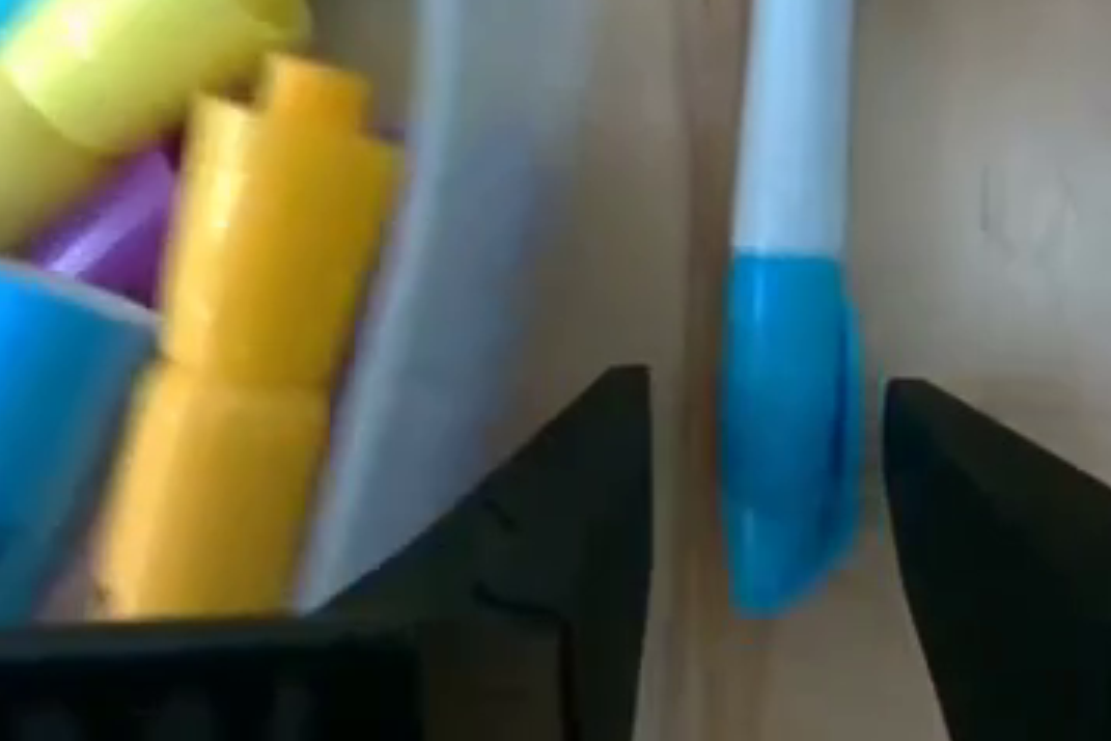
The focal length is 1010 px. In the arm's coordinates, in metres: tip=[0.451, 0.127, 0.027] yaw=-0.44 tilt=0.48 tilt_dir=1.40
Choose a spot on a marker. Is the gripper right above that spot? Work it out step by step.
Marker: at (792, 331)
Where the gripper would land: (780, 418)
Offset right in the picture ≈ 0.002 m
Offset up in the picture ≈ 0.010 m
Picture right, in the arm's axes = (cos(yaw), sin(yaw)) = (cos(-0.44), sin(-0.44)) = (0.905, -0.426)
Picture up, in the arm's axes = (-sin(yaw), cos(yaw)) = (0.426, 0.905)
Move = offset right × picture right + offset up × picture up = 0.002 × (0.905, -0.426) + 0.010 × (0.426, 0.905) = (0.006, 0.008) m
Target = tip + move = (0.451, 0.127) + (0.006, 0.008) = (0.457, 0.135) m
Length of the move = √(0.006² + 0.008²) = 0.010 m
Lined up (within 0.02 m)? 0.010 < 0.02, so yes
